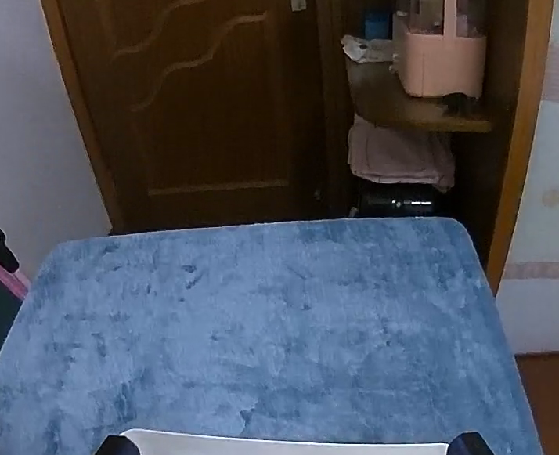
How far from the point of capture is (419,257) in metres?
0.623

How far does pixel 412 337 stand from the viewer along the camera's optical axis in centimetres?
51.8

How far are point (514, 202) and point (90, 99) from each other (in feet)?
4.305

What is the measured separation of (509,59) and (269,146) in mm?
913

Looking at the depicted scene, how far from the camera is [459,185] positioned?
1.170m

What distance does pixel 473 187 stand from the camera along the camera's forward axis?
1061mm

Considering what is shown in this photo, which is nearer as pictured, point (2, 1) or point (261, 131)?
point (2, 1)

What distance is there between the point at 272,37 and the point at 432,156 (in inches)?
22.88

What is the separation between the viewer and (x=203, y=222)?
1.785 meters

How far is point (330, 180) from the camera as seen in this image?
1.602 metres

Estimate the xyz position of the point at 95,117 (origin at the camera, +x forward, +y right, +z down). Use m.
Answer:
(1.543, -0.619, -0.393)

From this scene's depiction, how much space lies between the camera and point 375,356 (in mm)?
504

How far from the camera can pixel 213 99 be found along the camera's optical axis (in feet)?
4.898

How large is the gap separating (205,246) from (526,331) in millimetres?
930

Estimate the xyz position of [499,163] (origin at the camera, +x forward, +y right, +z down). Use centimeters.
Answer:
(88.5, 43.0, -14.0)

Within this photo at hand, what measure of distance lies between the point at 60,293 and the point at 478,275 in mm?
578

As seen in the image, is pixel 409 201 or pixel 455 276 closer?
pixel 455 276

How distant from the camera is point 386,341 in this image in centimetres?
51.7

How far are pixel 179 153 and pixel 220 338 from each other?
116.8cm

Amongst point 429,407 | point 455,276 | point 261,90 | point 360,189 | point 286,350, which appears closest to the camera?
point 429,407

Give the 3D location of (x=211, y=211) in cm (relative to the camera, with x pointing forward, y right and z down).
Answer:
(175.0, -24.4, -6.2)

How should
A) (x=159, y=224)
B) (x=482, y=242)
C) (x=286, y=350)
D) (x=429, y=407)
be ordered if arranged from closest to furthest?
(x=429, y=407), (x=286, y=350), (x=482, y=242), (x=159, y=224)

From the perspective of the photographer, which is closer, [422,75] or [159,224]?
[422,75]
